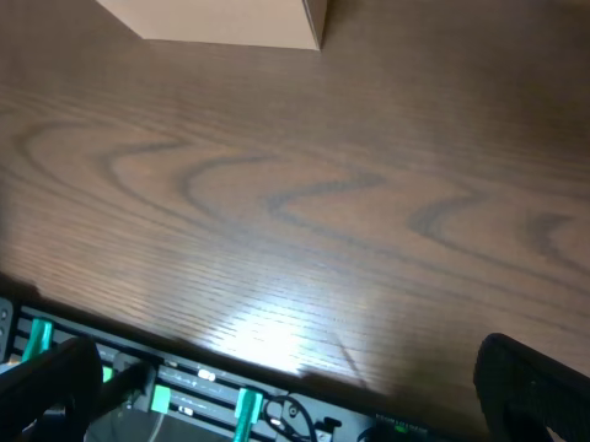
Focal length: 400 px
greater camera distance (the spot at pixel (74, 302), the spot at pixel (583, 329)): The spot at pixel (74, 302).
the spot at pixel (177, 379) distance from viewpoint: 37.8 centimetres.
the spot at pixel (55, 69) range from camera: 43.2 centimetres.
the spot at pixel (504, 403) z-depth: 8.1 centimetres.
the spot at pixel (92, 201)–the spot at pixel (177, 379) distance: 20.7 centimetres.
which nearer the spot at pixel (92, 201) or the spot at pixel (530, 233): The spot at pixel (530, 233).
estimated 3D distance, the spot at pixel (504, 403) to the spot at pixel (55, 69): 51.1 centimetres.
